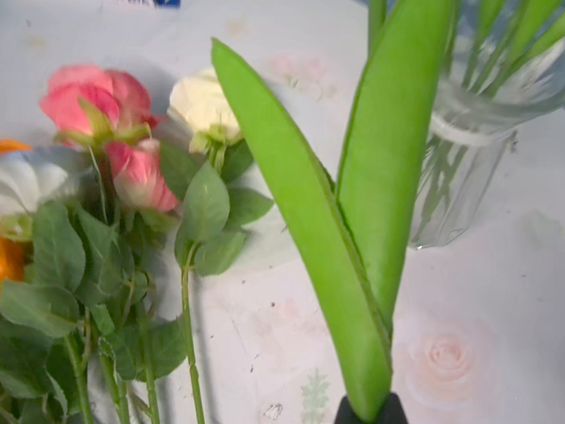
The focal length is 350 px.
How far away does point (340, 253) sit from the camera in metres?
0.079

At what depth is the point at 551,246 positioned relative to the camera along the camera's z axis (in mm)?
298

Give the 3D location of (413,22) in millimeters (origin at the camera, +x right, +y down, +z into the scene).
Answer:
(31, -42, 78)

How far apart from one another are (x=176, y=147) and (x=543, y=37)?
11.21 inches

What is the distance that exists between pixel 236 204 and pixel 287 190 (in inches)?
9.84

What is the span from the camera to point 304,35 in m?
0.424

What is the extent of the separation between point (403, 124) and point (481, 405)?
0.917 feet

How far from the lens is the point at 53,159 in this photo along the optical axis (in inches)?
10.84

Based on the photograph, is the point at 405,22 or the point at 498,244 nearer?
the point at 405,22

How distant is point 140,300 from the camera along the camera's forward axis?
0.969 feet

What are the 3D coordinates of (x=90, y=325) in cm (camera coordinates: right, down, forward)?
(-13.1, 7.5, 28.3)

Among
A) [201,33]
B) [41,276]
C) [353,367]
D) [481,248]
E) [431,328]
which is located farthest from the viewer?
[201,33]

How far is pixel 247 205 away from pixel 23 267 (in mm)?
158

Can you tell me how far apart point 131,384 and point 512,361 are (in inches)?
12.07

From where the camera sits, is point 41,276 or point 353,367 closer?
point 353,367

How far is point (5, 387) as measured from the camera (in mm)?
266

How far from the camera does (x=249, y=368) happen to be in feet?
0.940

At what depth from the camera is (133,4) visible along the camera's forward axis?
0.450 m

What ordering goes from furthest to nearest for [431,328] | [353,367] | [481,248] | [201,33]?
[201,33] → [481,248] → [431,328] → [353,367]

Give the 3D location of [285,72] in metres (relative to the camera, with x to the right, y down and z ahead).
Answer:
(0.007, -0.148, 0.404)

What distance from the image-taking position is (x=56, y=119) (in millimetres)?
292

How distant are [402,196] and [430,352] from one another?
0.815 feet

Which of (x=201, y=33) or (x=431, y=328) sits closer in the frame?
(x=431, y=328)
